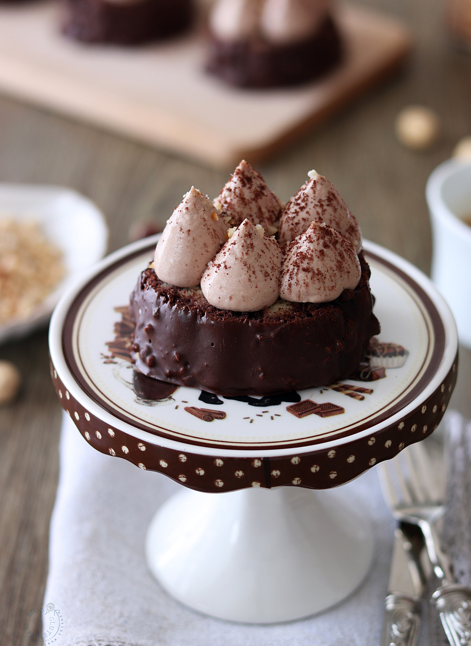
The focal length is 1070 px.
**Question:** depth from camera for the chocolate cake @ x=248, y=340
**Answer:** The camera's distance to the chocolate cake @ x=248, y=340 comes out to 327 millimetres.

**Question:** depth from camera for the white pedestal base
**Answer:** The camera's distance to the white pedestal base comes out to 383 millimetres.

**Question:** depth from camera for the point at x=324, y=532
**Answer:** The camera's distance to the point at x=324, y=532 comes out to 393 millimetres.

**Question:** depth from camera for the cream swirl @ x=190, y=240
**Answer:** The camera's distance to the cream swirl @ x=190, y=240 comes out to 331 millimetres.

